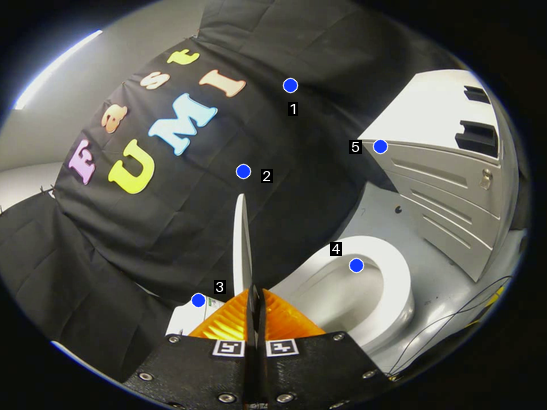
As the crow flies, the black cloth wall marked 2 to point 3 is 76 cm.
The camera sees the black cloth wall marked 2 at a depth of 99 cm.
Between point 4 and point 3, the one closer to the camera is point 4.
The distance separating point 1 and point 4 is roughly 109 cm.
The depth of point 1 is 89 cm.
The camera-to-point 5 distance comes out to 37 cm.
